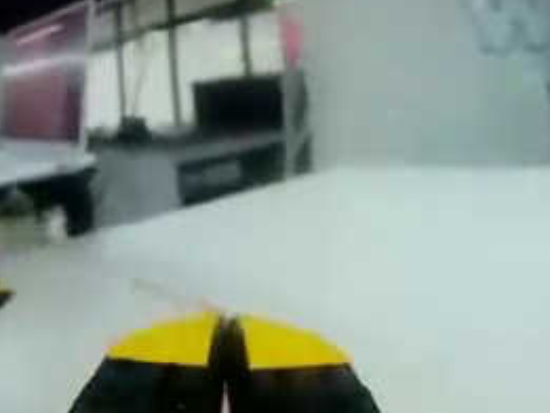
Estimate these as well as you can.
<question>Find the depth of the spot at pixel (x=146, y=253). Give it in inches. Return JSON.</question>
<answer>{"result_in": 24.2}</answer>
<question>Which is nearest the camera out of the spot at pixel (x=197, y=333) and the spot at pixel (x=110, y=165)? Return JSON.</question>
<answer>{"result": "spot at pixel (x=197, y=333)"}</answer>
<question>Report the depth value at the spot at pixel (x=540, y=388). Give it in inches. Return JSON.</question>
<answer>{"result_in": 10.2}</answer>
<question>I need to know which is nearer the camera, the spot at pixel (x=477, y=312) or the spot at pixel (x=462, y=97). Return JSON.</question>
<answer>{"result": "spot at pixel (x=477, y=312)"}</answer>
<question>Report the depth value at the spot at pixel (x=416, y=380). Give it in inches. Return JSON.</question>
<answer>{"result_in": 12.0}</answer>
